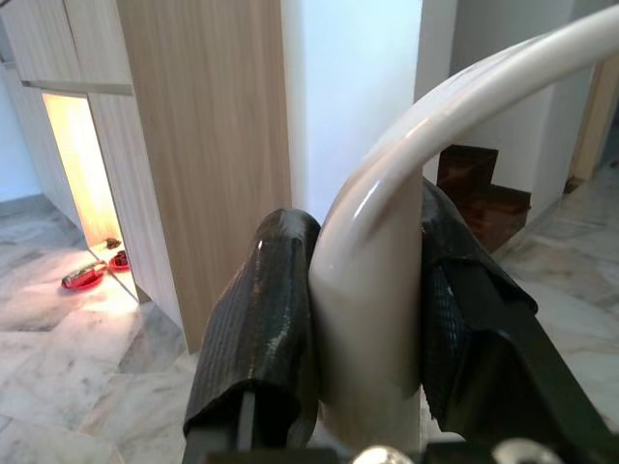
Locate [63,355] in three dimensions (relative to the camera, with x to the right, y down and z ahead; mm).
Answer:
(-742, 387, 1181)

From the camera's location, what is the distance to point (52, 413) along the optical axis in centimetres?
98.7

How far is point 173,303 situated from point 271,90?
0.66 meters

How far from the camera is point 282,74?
3.556 feet

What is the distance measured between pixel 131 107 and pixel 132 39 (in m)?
0.14

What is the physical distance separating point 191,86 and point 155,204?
29.7 centimetres

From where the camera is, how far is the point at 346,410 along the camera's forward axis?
0.07m

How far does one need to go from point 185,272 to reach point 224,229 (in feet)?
0.52

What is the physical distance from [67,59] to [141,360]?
904 mm

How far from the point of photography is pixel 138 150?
3.066 feet

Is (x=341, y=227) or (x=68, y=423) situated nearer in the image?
(x=341, y=227)

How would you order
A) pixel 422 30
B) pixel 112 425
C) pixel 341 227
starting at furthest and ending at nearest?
pixel 112 425 > pixel 422 30 > pixel 341 227

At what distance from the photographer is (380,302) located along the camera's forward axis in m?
0.06

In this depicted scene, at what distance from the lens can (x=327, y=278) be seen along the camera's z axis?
0.211 ft

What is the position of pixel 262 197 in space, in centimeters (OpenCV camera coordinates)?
(-13.7, -8.8, 117.1)

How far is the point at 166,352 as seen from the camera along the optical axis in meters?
1.17

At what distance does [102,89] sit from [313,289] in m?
1.11

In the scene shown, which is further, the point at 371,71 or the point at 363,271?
the point at 371,71

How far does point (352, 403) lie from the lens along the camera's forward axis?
0.234 feet

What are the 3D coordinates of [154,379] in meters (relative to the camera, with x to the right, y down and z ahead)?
(-0.425, 0.420, 1.077)

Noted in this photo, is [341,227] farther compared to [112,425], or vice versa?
[112,425]

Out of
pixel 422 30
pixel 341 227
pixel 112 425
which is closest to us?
pixel 341 227

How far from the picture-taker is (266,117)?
1090 mm
